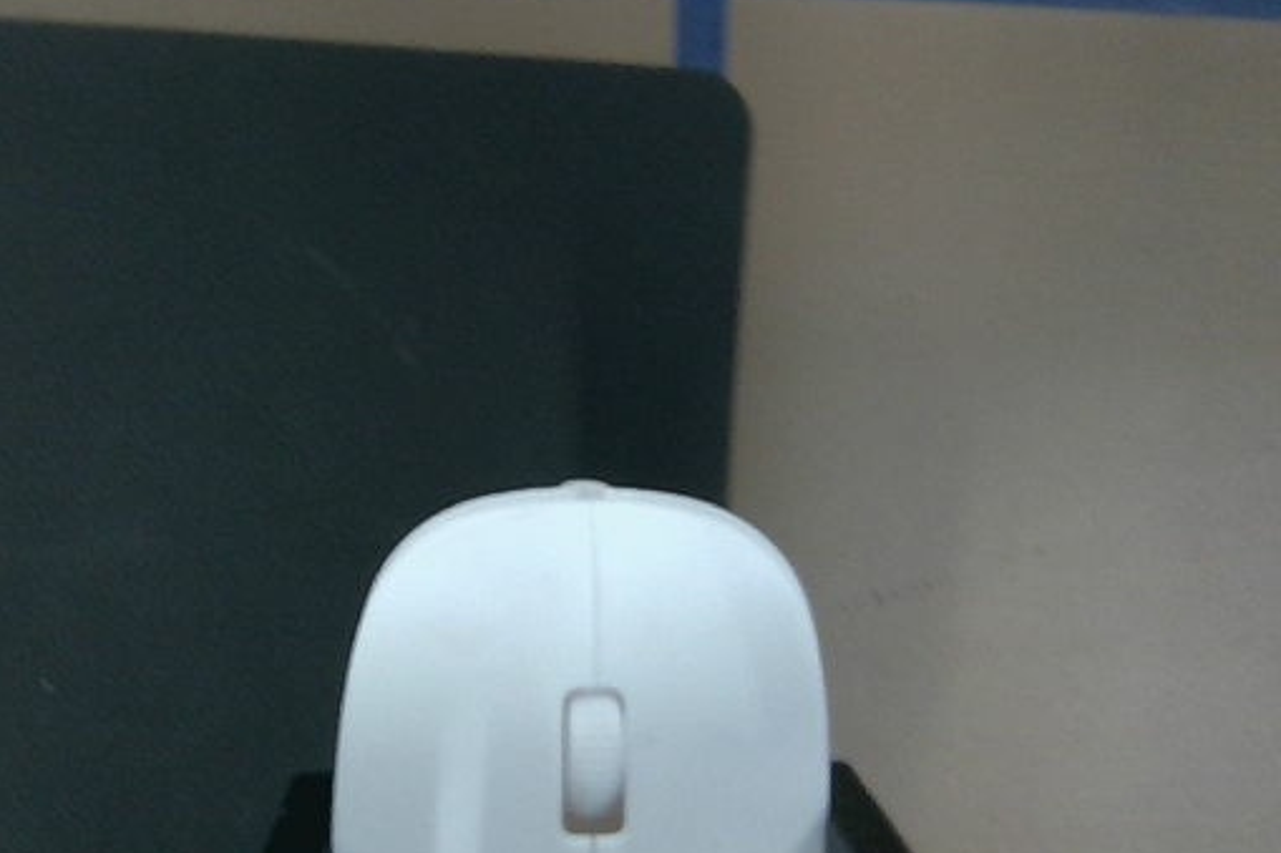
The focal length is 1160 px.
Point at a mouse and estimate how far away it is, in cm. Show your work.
Location: (580, 808)
Endpoints: (338, 744), (826, 744)
Apparent size = 826 - 338 = 488 px
Actual size: about 5.9 cm
Distance from the camera = focal length * actual size / apparent size = 1160 * 5.9 / 488 = 14.0 cm
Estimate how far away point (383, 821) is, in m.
0.143
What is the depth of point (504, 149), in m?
0.216
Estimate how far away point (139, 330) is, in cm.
21.3
